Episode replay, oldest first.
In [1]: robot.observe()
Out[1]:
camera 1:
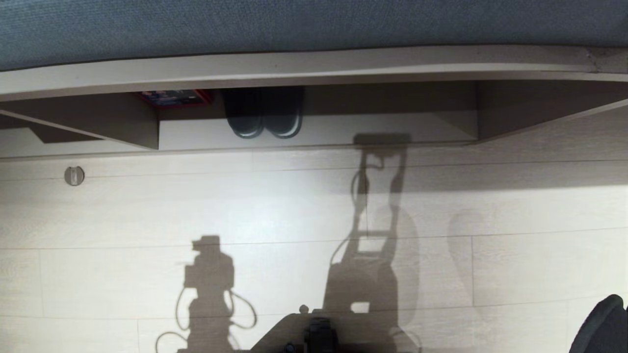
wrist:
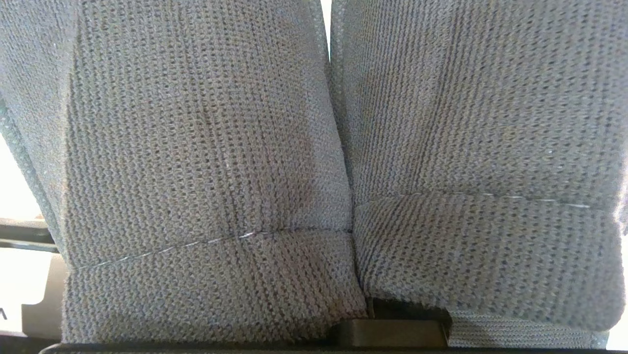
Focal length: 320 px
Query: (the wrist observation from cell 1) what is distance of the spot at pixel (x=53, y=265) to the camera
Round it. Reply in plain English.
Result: It's roughly 30 centimetres from the lens.
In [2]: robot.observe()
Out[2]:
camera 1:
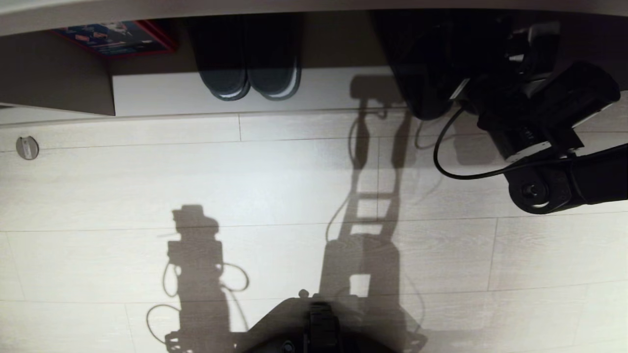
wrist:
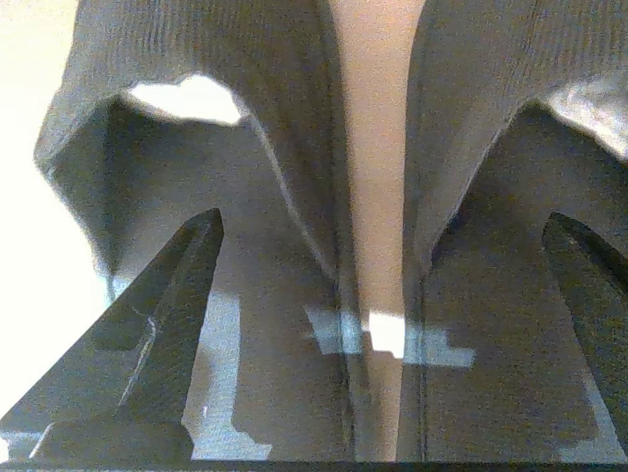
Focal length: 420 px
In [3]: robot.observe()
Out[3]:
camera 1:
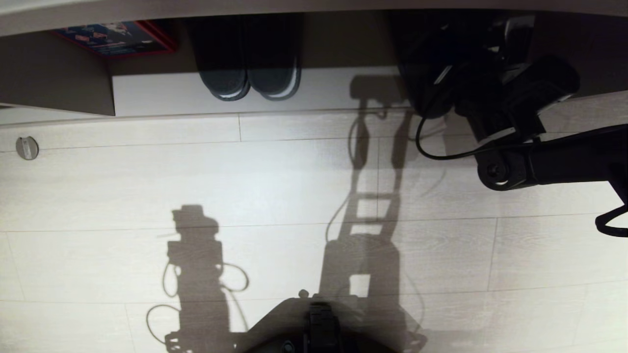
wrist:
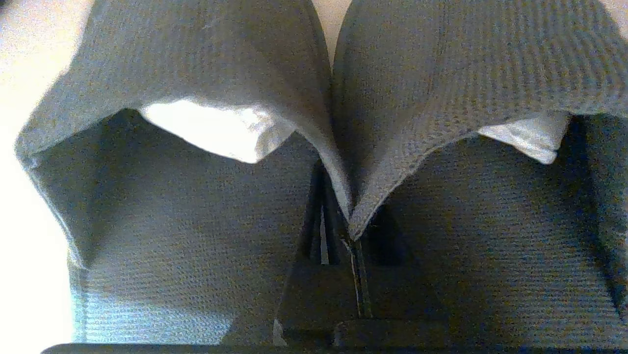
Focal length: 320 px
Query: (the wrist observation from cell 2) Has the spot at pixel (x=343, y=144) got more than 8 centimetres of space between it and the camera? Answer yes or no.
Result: yes
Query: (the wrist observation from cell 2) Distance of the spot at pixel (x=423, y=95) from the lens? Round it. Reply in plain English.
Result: Looks like 15 centimetres.
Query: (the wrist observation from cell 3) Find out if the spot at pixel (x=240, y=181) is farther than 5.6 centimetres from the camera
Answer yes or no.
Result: yes
